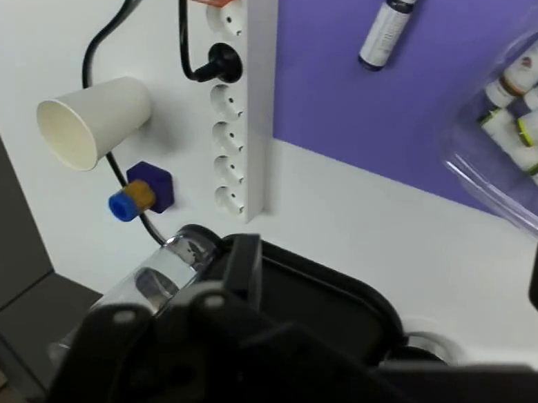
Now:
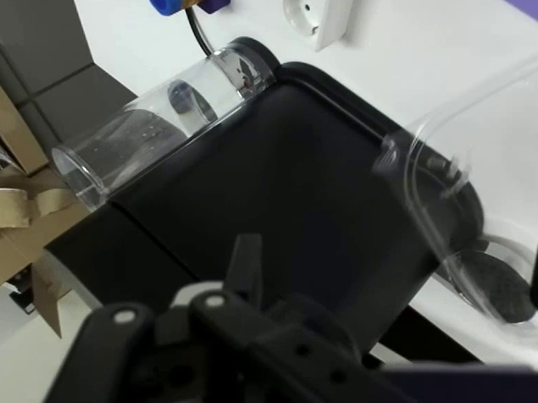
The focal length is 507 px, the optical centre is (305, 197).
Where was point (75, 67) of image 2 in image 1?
[31, 281]
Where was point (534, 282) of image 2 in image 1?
on the gripper
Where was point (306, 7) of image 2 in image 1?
[232, 195]
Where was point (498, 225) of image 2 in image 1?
[413, 323]
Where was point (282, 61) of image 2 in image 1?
[221, 236]
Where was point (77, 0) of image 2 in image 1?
[41, 223]
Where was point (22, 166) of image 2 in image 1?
out of view
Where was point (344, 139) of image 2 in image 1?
[281, 284]
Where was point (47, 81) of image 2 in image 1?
[2, 301]
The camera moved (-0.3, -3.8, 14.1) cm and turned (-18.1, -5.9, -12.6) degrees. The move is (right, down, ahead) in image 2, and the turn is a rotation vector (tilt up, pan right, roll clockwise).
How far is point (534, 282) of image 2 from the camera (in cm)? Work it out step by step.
Same point in image 1: it moves with the camera, so can't triangulate
Depth by eye ≈ 16.1 cm
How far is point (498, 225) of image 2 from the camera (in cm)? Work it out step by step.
Same point in image 1: (413, 323)
Lens distortion: small
Corrected for the turn = (413, 323) rotated by (18.1, 5.9, 12.6) degrees = (452, 188)
Shift in x = 452 − 498 = -46 px
Pixels from centre = 452 − 305 = 147 px
Depth = (focal length × move right − pixels from centre × move ahead) / shift = (507 × (-0.3) − 147 × 14.1) / (-46) = (-152.1 − 2072.7) / (-46) = -2224.8 / (-46) = 48.4 cm
